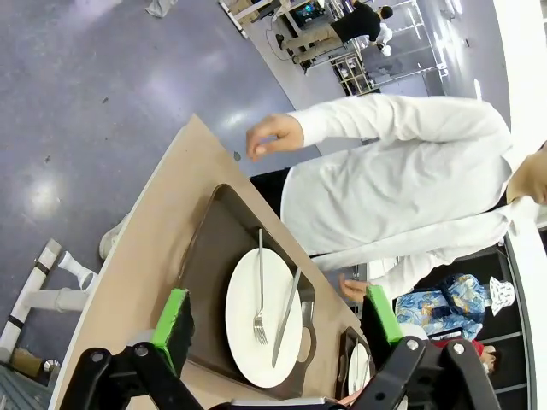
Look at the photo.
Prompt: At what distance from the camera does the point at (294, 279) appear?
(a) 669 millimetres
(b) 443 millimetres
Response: (a)

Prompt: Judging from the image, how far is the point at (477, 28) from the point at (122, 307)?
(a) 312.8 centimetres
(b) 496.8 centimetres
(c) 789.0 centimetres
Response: (b)

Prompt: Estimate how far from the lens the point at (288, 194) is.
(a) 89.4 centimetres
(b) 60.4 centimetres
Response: (a)

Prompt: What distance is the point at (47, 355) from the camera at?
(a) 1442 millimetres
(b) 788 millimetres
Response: (b)

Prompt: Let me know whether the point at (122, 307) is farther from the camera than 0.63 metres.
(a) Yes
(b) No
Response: (b)

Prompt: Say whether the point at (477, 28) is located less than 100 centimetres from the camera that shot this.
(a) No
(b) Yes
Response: (a)

